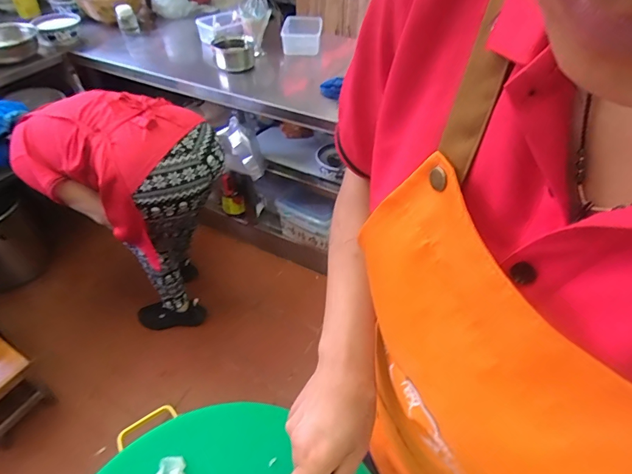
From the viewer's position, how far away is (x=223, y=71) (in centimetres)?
143.3

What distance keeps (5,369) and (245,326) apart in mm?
776

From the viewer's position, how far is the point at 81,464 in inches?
48.27

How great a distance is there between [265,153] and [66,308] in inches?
38.83

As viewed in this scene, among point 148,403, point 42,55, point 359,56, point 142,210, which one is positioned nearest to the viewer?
point 359,56

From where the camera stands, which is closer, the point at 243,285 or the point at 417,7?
the point at 417,7

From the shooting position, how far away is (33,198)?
5.011 feet

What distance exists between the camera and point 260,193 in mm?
1778

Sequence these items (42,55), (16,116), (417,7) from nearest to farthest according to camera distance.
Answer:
1. (417,7)
2. (16,116)
3. (42,55)

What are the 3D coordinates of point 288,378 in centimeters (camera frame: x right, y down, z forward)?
(-10.0, 51.0, 145.9)

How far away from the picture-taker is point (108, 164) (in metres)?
0.95

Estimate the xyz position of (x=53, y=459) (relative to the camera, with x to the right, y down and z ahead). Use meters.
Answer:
(-0.791, 0.672, 1.219)

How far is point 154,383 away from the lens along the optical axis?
1394mm

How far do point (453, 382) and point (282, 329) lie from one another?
1426mm

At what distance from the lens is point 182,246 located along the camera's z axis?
4.996 feet

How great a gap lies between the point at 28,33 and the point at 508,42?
5.998ft

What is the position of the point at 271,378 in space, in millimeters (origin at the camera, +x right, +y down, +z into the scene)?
(-161, 508, 1450)

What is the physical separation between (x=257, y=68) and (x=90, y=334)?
117.4 centimetres

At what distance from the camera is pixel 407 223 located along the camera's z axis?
0.27m

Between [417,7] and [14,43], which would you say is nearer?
[417,7]

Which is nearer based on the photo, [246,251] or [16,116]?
[16,116]

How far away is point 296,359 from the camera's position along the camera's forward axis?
150.0 centimetres

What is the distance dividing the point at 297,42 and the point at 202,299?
1064 millimetres
